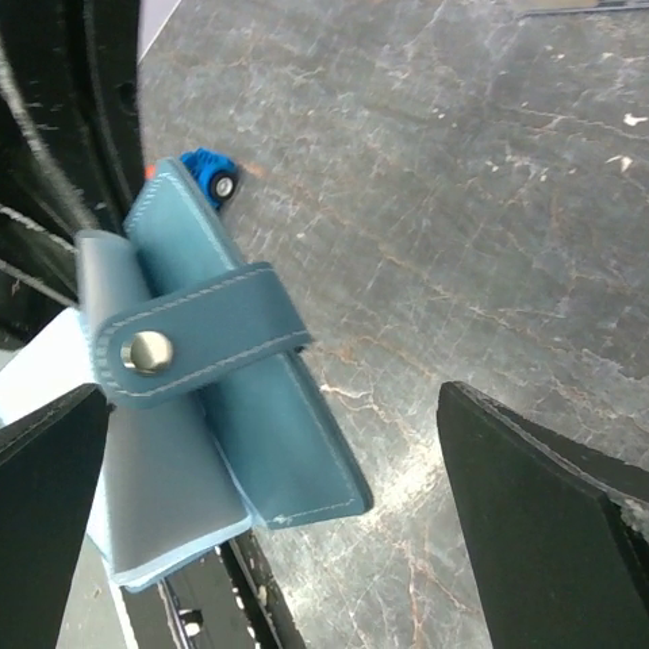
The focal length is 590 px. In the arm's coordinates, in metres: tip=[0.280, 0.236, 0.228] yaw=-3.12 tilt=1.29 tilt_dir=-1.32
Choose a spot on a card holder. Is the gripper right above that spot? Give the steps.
Card holder: pixel (248, 407)
Going straight down, the gripper lands at: (272, 393)
Gap right in the picture: about -0.006 m
Gap up in the picture: about -0.003 m
Picture right, in the arm's axes = (cos(yaw), sin(yaw)) = (cos(-3.12), sin(-3.12)) = (-1.000, -0.022)
Picture up, in the arm's axes = (-sin(yaw), cos(yaw)) = (0.022, -1.000)
Move = gap right * picture right + gap up * picture up = -0.006 * (-1.000, -0.022) + (-0.003) * (0.022, -1.000) = (0.006, 0.003) m
Target = tip + move = (0.280, 0.236) + (0.006, 0.003) = (0.286, 0.239) m
Length of the move = sqrt(0.006^2 + 0.003^2) = 0.007 m
Lined up (within 0.02 m)? 0.007 < 0.02, so yes
